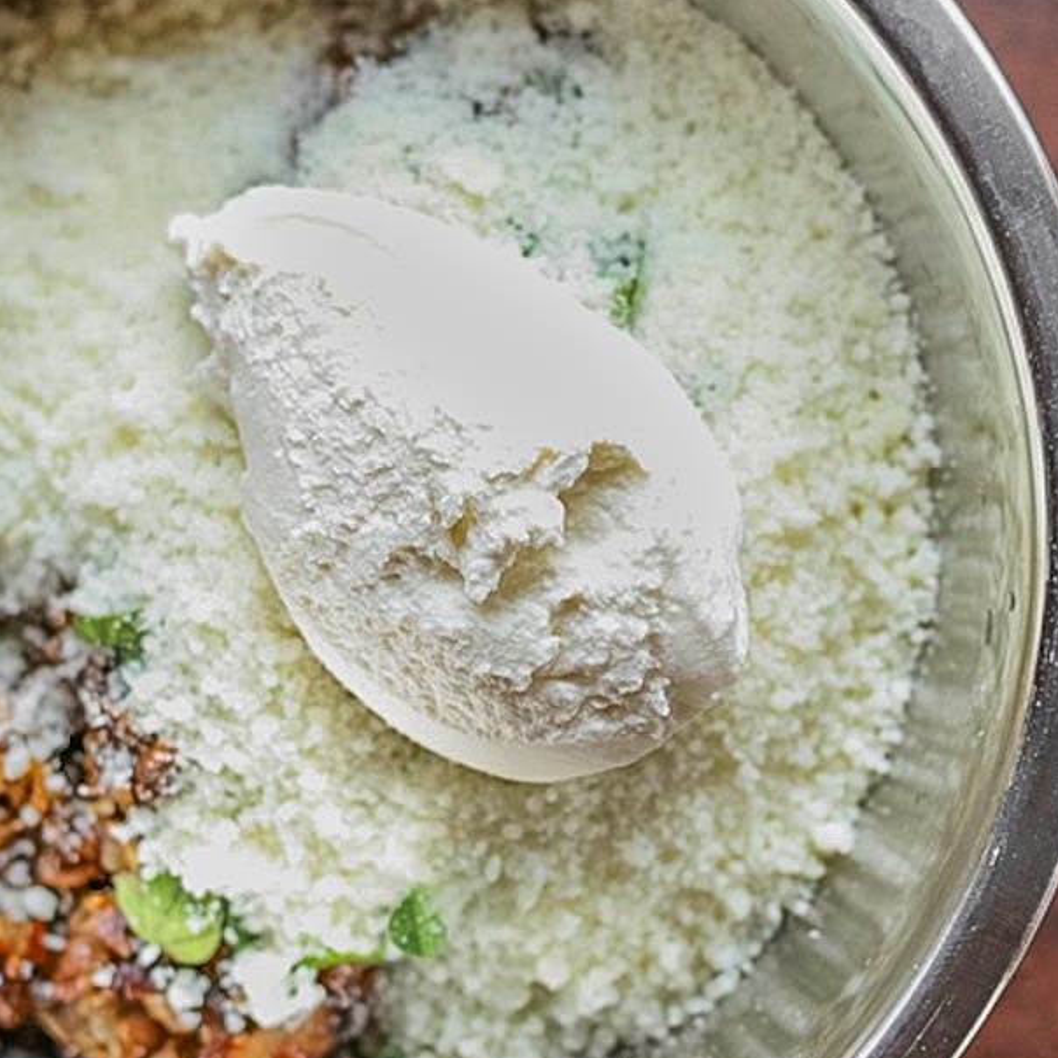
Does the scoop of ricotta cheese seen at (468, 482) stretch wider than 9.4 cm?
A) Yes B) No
B
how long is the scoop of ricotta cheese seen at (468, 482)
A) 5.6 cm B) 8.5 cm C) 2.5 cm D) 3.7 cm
B
